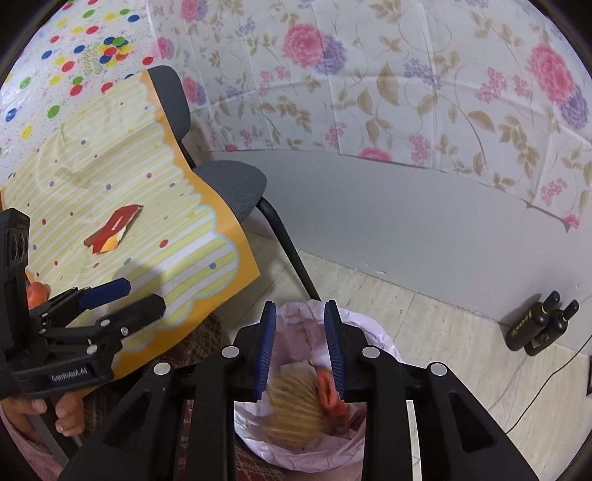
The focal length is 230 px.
Give me the range from the camera to the pale basket located at column 292, row 403.
Answer: around 39.4 centimetres
I need to know: is the pink-lined bin located at column 374, row 333 over 15 centimetres from the camera?
Answer: yes
quick q: the spot at column 334, row 143 under 20 centimetres from the cam?
Answer: no
So how far is the orange glove located at column 330, row 394 from the pale basket located at column 292, row 403?
Answer: around 8.1 centimetres
How far is the orange glove located at column 330, row 394 from me, looking through this camera?
Answer: around 39.0 centimetres
Determine whether the spot at column 248, row 338 is located at a distance greater than 20 centimetres from the camera.
Answer: no
I'd like the distance from the camera to the spot at column 131, row 246.
Answer: around 29.6 centimetres
Is the spot at column 210, row 241 or the spot at column 280, row 93 the nearer one?
Answer: the spot at column 210, row 241
